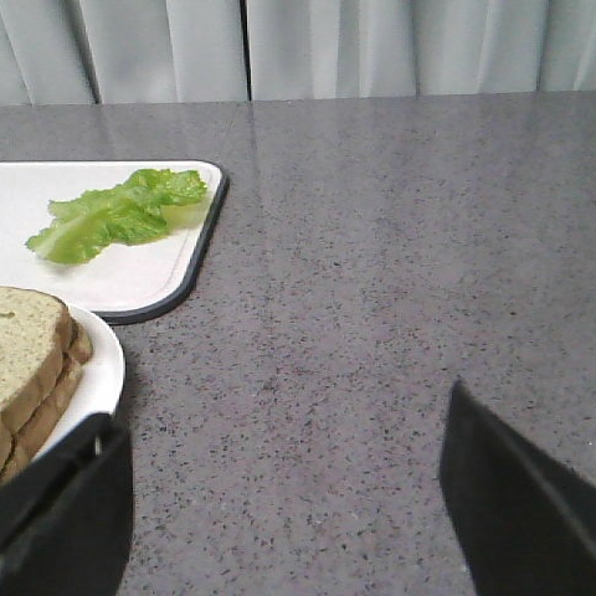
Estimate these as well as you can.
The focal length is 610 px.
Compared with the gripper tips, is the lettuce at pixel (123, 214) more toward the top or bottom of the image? top
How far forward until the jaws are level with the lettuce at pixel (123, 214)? 38cm
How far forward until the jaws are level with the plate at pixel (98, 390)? 21cm
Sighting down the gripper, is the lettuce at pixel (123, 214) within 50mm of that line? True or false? false
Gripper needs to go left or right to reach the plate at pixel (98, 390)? left
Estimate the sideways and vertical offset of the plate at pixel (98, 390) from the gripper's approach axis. left: 10cm / down: 11cm
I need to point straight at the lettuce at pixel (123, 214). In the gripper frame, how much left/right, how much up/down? left: 12cm / down: 5cm
